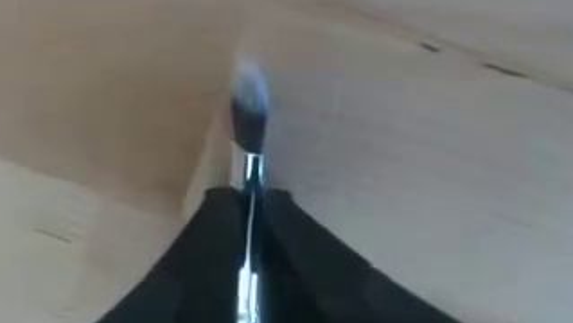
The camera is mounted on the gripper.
Which is farther away in this picture, the bristle tuft at 252,88 or the spot at pixel 229,305? It would be the bristle tuft at 252,88.
depth of the spot at pixel 54,52 Depth: 87 millimeters.
Tell me how far into the scene the spot at pixel 157,244 sits, measured from the camera. 105 millimeters from the camera.
Camera distance of the spot at pixel 259,185? About 102 millimeters.
In this picture, how far from the camera is the spot at pixel 221,144? The spot at pixel 221,144 sits about 98 millimeters away.
need distance the bristle tuft at 252,88 to the spot at pixel 229,305 roughly 42 millimeters
What's the depth to the spot at pixel 141,180? The spot at pixel 141,180 sits about 98 millimeters away.
